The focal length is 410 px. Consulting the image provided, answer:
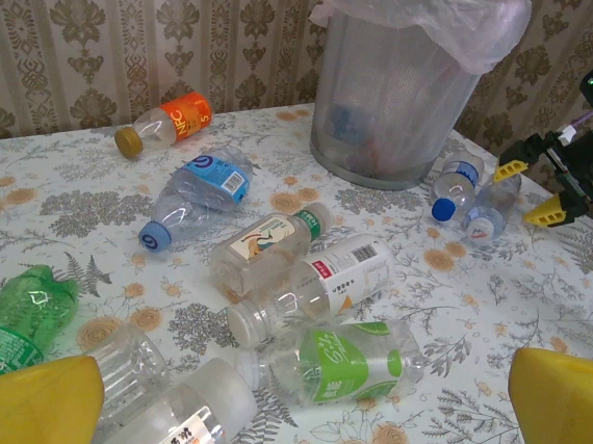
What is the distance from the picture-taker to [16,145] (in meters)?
0.567

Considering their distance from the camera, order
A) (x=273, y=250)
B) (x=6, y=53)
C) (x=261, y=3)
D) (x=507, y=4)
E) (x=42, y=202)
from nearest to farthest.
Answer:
(x=273, y=250) → (x=507, y=4) → (x=42, y=202) → (x=6, y=53) → (x=261, y=3)

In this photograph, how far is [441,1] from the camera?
430 millimetres

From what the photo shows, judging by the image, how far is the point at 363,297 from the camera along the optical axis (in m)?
0.420

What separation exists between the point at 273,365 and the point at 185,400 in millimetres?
79

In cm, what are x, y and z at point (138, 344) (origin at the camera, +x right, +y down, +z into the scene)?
(-12.2, 9.5, 31.0)

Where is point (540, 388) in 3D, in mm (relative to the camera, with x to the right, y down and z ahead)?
(50, 34, 83)

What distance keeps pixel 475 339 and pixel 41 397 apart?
0.456 meters

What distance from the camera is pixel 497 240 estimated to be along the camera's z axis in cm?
59.0

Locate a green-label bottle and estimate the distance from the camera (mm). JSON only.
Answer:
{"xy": [349, 361], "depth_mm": 331}

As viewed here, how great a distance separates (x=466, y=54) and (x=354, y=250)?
26.7 cm

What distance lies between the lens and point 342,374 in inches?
12.87

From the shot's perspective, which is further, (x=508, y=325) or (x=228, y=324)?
(x=508, y=325)

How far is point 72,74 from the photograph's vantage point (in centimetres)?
58.5

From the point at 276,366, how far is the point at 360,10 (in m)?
0.402

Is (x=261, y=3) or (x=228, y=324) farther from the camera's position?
(x=261, y=3)

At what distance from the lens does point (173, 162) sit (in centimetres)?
59.9

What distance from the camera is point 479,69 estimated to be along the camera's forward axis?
493 millimetres
